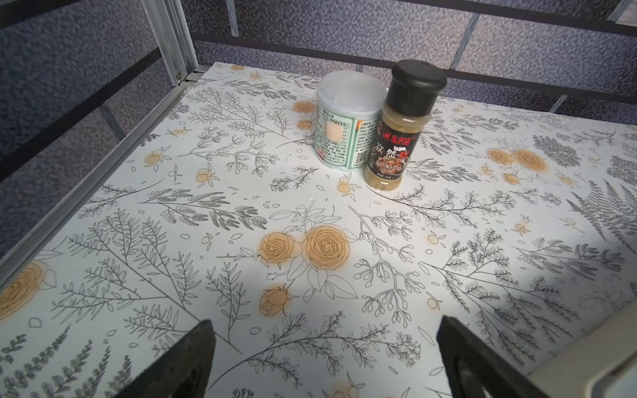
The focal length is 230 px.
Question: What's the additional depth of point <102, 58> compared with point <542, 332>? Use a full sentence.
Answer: Point <102, 58> is farther from the camera than point <542, 332> by 11.4 cm.

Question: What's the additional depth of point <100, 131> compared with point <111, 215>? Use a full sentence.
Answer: Point <100, 131> is farther from the camera than point <111, 215> by 9.4 cm.

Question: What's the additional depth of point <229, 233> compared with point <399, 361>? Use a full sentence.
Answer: Point <229, 233> is farther from the camera than point <399, 361> by 4.6 cm.

